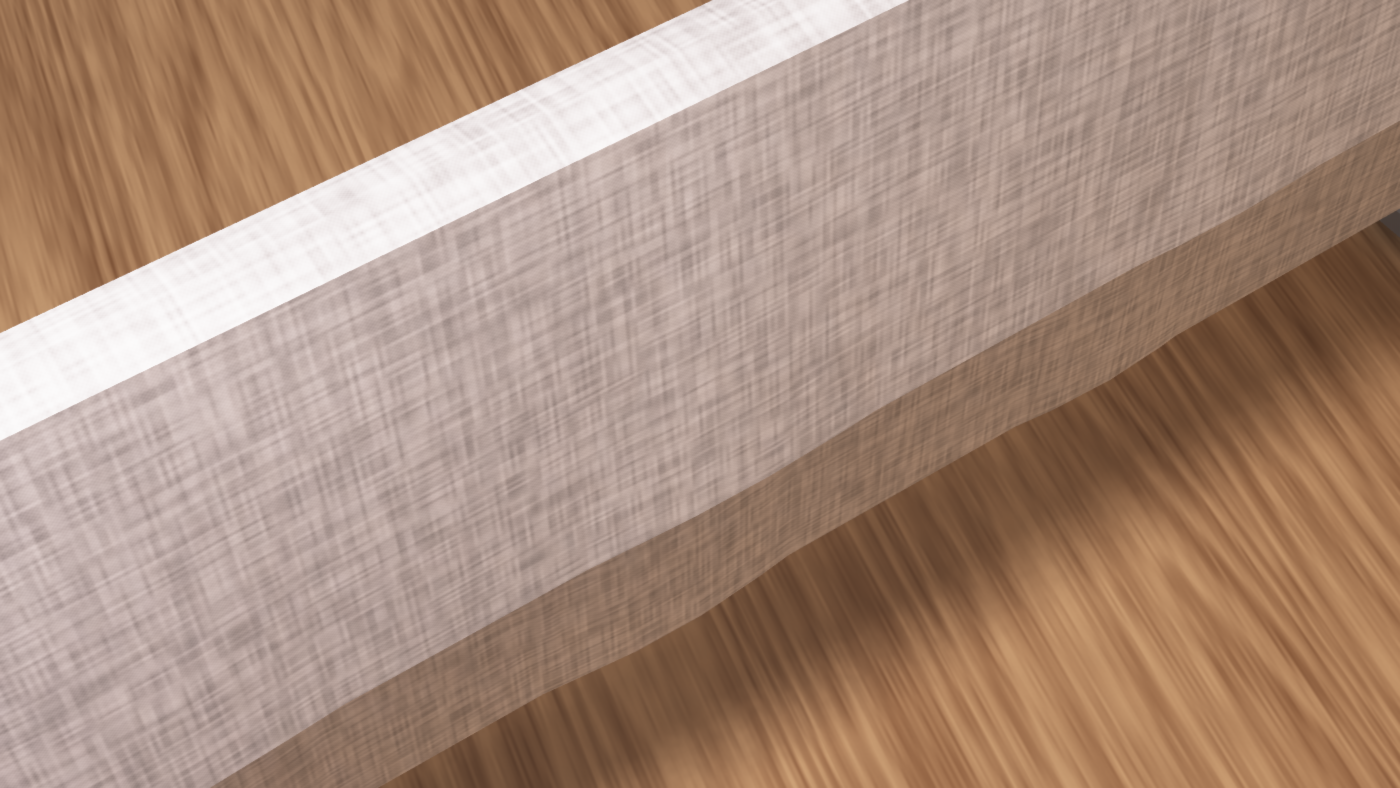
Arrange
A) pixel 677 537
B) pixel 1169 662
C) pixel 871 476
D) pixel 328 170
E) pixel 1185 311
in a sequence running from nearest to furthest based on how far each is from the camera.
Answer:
pixel 677 537, pixel 871 476, pixel 1185 311, pixel 1169 662, pixel 328 170

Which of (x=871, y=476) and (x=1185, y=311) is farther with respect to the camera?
(x=1185, y=311)

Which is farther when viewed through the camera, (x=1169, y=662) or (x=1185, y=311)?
(x=1169, y=662)

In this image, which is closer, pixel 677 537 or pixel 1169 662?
pixel 677 537

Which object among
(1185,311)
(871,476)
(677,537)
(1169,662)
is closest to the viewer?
(677,537)

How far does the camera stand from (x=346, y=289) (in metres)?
0.317

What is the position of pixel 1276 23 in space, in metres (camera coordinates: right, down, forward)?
(0.107, -0.069, 0.414)

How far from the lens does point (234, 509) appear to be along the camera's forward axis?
334 millimetres

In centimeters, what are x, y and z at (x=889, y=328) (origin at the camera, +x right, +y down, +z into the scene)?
(3.4, -1.2, 40.6)

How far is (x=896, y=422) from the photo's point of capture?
0.485 meters

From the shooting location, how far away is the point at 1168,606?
576 mm

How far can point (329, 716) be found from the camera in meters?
0.434

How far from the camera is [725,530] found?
471mm

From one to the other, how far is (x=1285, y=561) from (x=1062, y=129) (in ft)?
0.745

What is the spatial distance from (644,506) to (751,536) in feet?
0.285

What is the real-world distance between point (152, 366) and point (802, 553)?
0.305 m

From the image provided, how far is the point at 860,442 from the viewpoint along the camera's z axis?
1.581ft

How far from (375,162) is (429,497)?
60mm

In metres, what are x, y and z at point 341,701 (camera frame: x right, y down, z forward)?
(-0.062, 0.053, 0.383)

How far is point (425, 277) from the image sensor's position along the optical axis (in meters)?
0.325

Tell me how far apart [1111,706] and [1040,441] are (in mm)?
84

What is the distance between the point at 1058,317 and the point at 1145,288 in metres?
0.027

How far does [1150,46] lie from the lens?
0.395m
